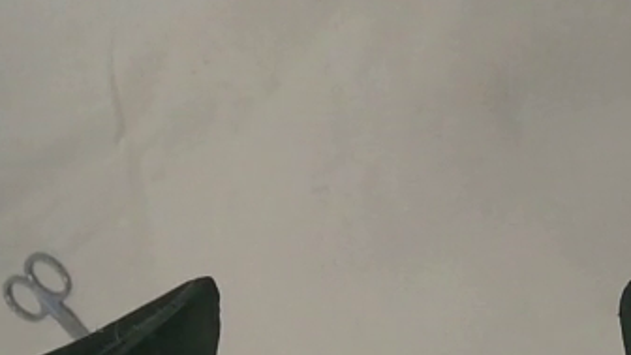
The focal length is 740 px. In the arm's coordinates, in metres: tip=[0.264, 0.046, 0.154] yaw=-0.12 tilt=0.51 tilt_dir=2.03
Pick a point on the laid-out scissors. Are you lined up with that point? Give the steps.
Laid-out scissors: pixel (46, 301)
Where the gripper would land: (537, 94)
Error right in the picture: about -0.264 m
Error up in the picture: about -0.144 m
Picture right, in the arm's axes = (cos(yaw), sin(yaw)) = (cos(-0.12), sin(-0.12)) = (0.993, -0.120)
Picture up, in the arm's axes = (-sin(yaw), cos(yaw)) = (0.120, 0.993)
Move = error right * picture right + error up * picture up = -0.264 * (0.993, -0.120) + (-0.144) * (0.120, 0.993) = (-0.279, -0.111) m
Target = tip + move = (0.264, 0.046) + (-0.279, -0.111) = (-0.015, -0.065) m
Length of the move = sqrt((-0.279)^2 + (-0.111)^2) = 0.300 m
Lined up (within 0.02 m)? 0.300 >= 0.02, so no
